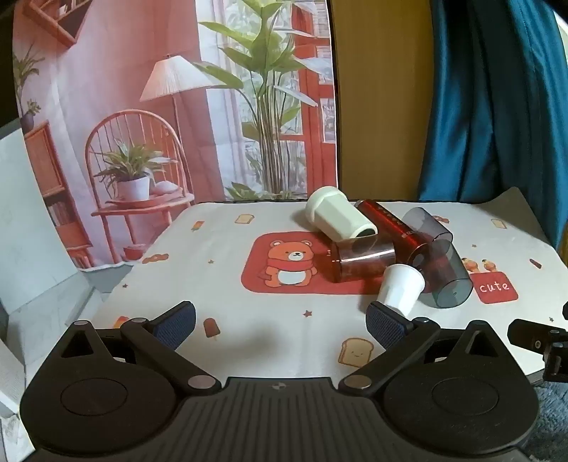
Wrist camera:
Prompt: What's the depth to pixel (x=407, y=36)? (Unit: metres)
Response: It's roughly 0.452 metres from the lens.

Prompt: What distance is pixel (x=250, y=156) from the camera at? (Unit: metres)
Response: It's 0.813 metres away.

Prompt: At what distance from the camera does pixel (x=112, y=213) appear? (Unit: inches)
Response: Pixel (x=112, y=213) sits about 34.9 inches away.

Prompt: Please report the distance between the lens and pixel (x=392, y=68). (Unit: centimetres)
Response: It's about 53.9 centimetres away.

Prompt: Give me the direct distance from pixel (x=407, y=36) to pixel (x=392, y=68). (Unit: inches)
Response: Looks like 4.2 inches.

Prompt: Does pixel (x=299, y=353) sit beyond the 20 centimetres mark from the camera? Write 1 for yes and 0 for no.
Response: 1

